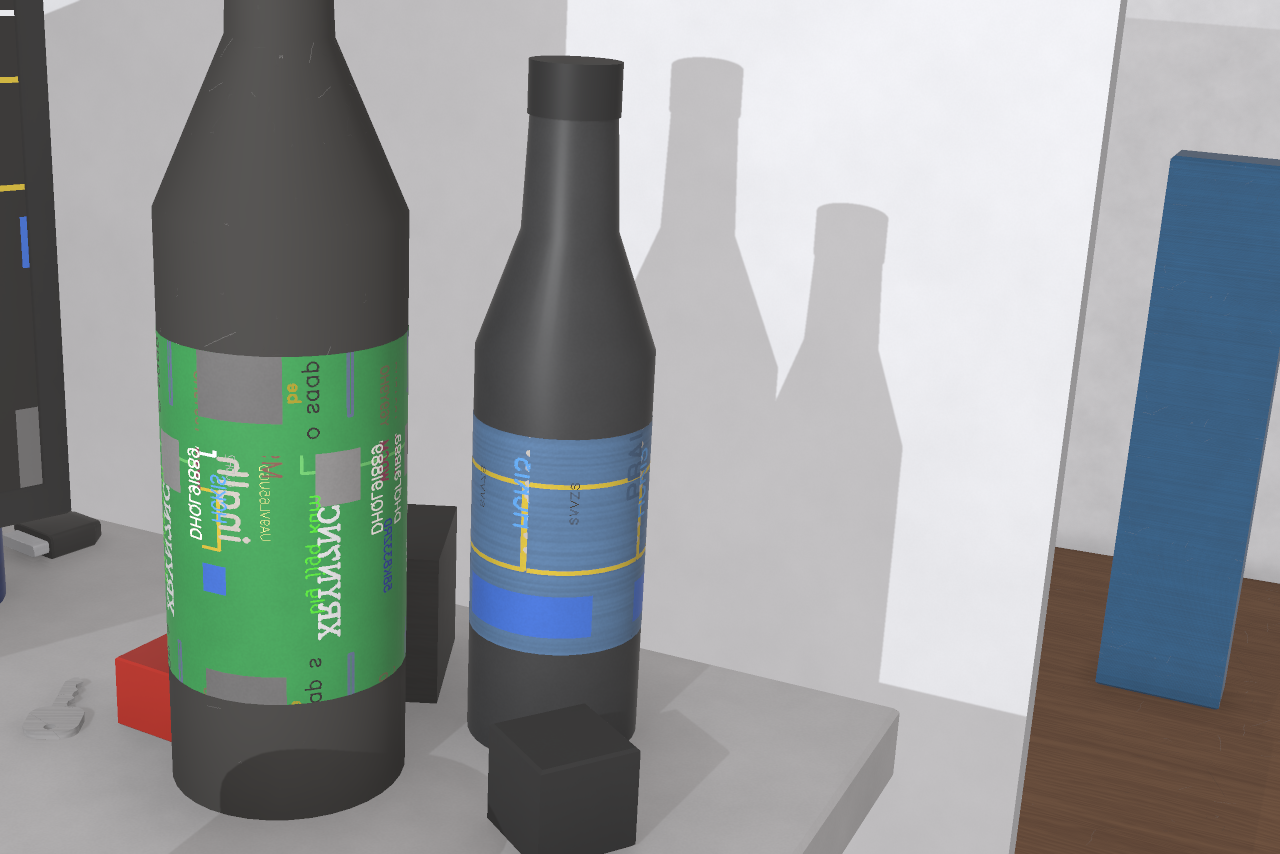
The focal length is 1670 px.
The vector from the bottle at [562, 427] to the plug at [54, 535] has a length of 292mm.
Of the bottle at [562, 427] and the spot at pixel [1139, 27], the more distant from the viewpoint is the spot at pixel [1139, 27].
Straight-line distance, the spot at pixel [1139, 27] to the block at [563, 783]: 2248mm.
From the lens, the block at [563, 783] is about 494mm away.
The spot at pixel [265, 663] lies at roughly 504mm from the camera.
The distance from the spot at pixel [820, 161] to the spot at pixel [501, 454] is 346mm.
The picture puts the spot at pixel [320, 215] at a depth of 470mm.
In the real scene, the spot at pixel [265, 663] and the spot at pixel [320, 215] are separated by 138mm, point to point.
